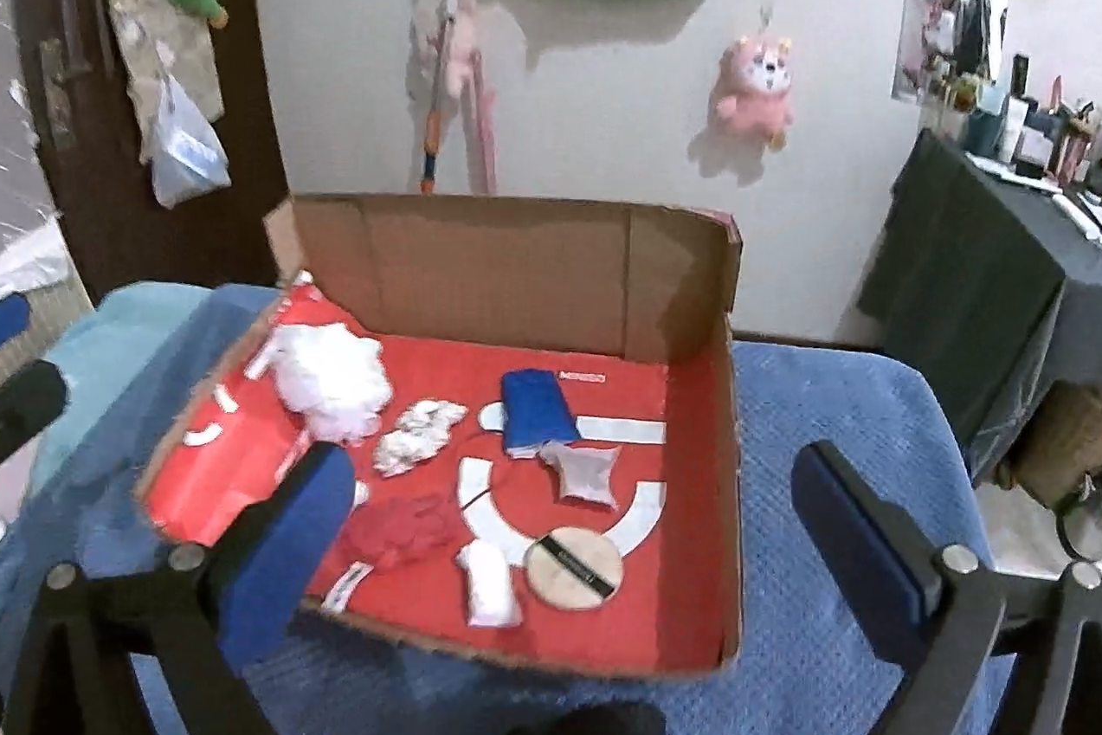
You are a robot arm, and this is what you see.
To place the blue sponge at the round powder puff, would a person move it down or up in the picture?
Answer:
Down.
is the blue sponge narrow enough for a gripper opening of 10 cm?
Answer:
Yes.
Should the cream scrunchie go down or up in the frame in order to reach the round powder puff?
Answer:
Down.
